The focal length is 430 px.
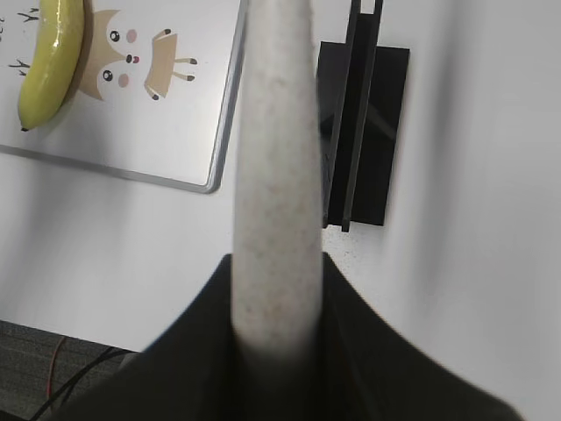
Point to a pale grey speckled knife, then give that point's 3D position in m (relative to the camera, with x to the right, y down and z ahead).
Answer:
(274,157), at (-0.001, -0.007, 0.083)

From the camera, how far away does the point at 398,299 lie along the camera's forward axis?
387mm

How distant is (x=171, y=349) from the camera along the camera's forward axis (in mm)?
72

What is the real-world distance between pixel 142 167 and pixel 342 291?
36.6cm

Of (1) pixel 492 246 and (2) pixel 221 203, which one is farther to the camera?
(2) pixel 221 203

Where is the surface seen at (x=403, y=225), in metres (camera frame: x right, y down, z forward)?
(0.109, 0.028, 0.386)

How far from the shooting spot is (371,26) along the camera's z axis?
0.27m

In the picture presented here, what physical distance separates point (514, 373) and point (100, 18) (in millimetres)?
503

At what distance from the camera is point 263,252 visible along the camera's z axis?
0.09m

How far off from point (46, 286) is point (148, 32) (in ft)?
0.91

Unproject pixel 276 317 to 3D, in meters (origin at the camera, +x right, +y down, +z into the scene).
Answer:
(-0.001, 0.024, 0.085)

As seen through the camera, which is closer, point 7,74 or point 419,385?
point 419,385

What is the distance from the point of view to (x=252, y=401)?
0.09 meters

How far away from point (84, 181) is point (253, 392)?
40.4 cm

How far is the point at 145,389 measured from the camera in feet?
0.20

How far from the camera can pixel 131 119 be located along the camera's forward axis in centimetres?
42.4

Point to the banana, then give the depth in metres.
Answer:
(49, 62), 0.410 metres

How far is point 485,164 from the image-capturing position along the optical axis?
373mm

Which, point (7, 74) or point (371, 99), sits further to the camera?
point (7, 74)
